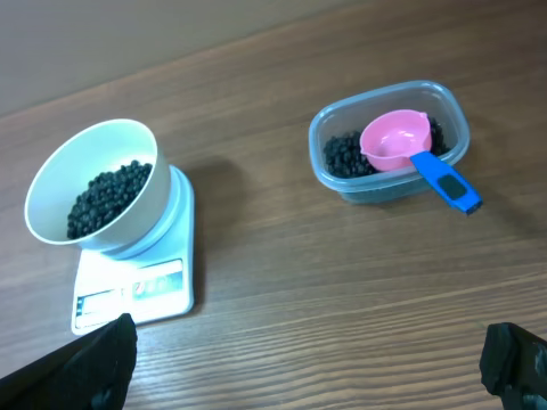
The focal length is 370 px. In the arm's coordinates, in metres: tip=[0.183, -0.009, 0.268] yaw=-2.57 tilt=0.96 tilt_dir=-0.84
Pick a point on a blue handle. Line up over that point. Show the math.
Blue handle: pixel (447, 181)
Going straight down, the gripper lands at: (383, 392)
Gap right in the image ≈ 0.073 m
Gap up in the image ≈ 0.160 m
Image right, in the arm's axes = (cos(yaw), sin(yaw)) = (cos(-2.57), sin(-2.57)) = (-0.841, -0.541)
Image up, in the arm's axes = (-sin(yaw), cos(yaw)) = (0.541, -0.841)
Move = gap right * image right + gap up * image up = 0.073 * (-0.841, -0.541) + 0.160 * (0.541, -0.841) = (0.025, -0.174) m
New position = tip + move = (0.183, -0.009) + (0.025, -0.174) = (0.208, -0.183) m
Distance to move = sqrt(0.025^2 + (-0.174)^2) = 0.176 m
Lined up before the move (within 0.02 m)? 0.176 >= 0.02, so no
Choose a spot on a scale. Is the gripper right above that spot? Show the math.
Scale: pixel (135, 277)
Going straight down, the gripper lands at: (383, 392)
Gap right in the image ≈ -0.278 m
Gap up in the image ≈ 0.118 m
Image right, in the arm's axes = (cos(yaw), sin(yaw)) = (cos(-2.57), sin(-2.57)) = (-0.841, -0.541)
Image up, in the arm's axes = (-sin(yaw), cos(yaw)) = (0.541, -0.841)
Move = gap right * image right + gap up * image up = -0.278 * (-0.841, -0.541) + 0.118 * (0.541, -0.841) = (0.298, 0.051) m
New position = tip + move = (0.183, -0.009) + (0.298, 0.051) = (0.481, 0.042) m
Distance to move = sqrt(0.298^2 + 0.051^2) = 0.302 m
Lined up (within 0.02 m)? 0.302 >= 0.02, so no
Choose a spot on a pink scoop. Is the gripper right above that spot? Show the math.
Pink scoop: pixel (396, 136)
Going straight down, the gripper lands at: (383, 392)
Gap right in the image ≈ 0.036 m
Gap up in the image ≈ 0.254 m
Image right, in the arm's axes = (cos(yaw), sin(yaw)) = (cos(-2.57), sin(-2.57)) = (-0.841, -0.541)
Image up, in the arm's axes = (-sin(yaw), cos(yaw)) = (0.541, -0.841)
Move = gap right * image right + gap up * image up = 0.036 * (-0.841, -0.541) + 0.254 * (0.541, -0.841) = (0.107, -0.233) m
New position = tip + move = (0.183, -0.009) + (0.107, -0.233) = (0.290, -0.242) m
Distance to move = sqrt(0.107^2 + (-0.233)^2) = 0.256 m
Lined up (within 0.02 m)? 0.256 >= 0.02, so no
